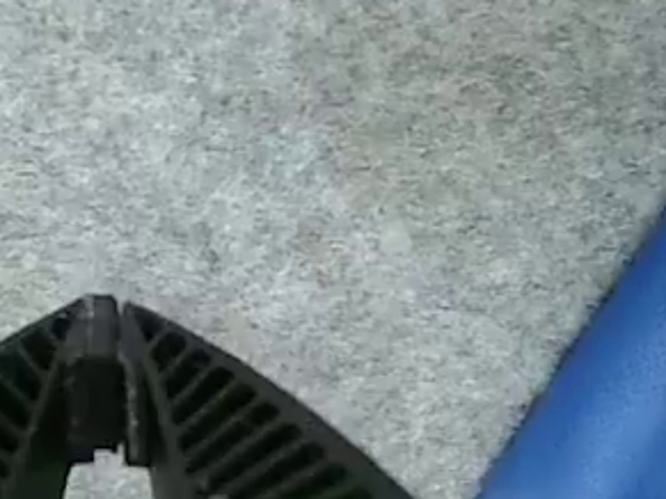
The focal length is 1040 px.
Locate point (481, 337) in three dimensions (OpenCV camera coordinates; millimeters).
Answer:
(28, 17, 213)

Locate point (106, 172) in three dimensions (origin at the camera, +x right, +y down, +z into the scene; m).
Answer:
(-0.040, -0.014, 0.185)

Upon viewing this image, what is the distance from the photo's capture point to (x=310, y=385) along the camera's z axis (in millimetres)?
214

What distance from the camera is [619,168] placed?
0.200 metres

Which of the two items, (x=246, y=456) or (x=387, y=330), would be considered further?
(x=387, y=330)

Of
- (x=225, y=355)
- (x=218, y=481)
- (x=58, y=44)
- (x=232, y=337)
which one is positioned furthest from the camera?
(x=232, y=337)

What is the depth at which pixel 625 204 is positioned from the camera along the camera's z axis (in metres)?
0.204

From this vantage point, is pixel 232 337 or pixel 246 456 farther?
pixel 232 337

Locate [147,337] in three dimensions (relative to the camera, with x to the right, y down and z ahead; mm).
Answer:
(-22, 11, 127)

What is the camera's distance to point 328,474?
10.1 cm

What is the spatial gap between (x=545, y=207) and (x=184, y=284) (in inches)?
2.68

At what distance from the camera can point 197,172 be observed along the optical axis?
18.7 cm

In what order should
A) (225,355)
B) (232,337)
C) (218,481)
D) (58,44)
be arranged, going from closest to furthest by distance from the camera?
(218,481)
(225,355)
(58,44)
(232,337)

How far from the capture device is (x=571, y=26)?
0.185 metres

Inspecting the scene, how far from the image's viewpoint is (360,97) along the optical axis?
185mm

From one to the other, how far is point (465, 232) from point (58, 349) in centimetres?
10.1

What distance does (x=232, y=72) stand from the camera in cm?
17.9

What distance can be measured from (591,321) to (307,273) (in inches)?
2.20

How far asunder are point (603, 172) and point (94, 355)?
0.373 feet

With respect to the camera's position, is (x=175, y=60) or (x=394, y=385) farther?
(x=394, y=385)

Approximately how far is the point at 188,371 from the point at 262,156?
0.075m

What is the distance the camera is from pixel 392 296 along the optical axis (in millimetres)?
206

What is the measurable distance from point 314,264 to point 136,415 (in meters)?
0.088
